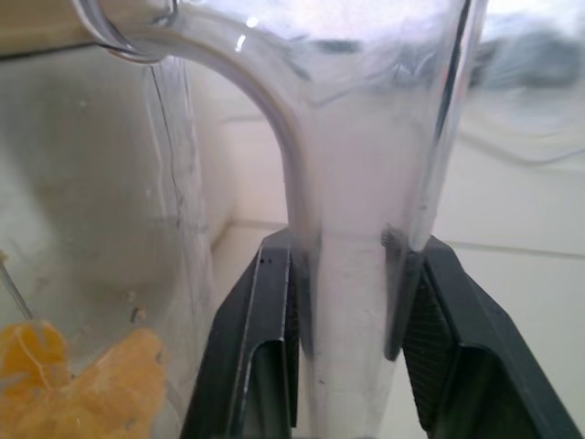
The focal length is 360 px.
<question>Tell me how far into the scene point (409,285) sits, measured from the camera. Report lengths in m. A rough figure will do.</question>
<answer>It's about 0.07 m away.</answer>
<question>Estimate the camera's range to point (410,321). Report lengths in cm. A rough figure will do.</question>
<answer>Point (410,321) sits about 7 cm away.</answer>
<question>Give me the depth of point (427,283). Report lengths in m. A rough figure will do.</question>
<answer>Around 0.07 m.</answer>
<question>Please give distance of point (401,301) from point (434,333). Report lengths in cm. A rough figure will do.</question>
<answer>Estimated: 1 cm.</answer>
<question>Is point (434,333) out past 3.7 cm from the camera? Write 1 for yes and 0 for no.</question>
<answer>1</answer>
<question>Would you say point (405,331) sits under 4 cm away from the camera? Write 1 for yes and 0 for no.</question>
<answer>0</answer>
